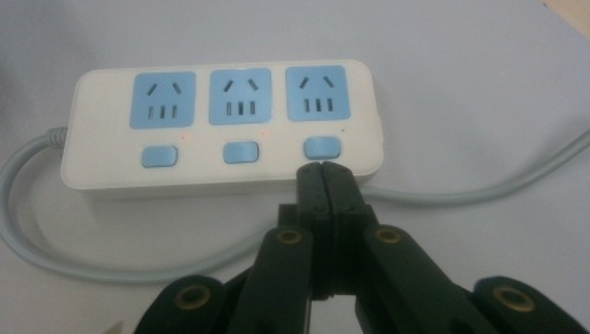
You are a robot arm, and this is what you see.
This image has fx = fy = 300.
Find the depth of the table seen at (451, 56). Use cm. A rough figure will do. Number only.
21
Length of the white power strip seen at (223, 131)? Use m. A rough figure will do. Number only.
0.17
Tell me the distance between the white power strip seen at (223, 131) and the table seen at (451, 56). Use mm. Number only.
167
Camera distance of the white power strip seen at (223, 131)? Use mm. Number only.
160
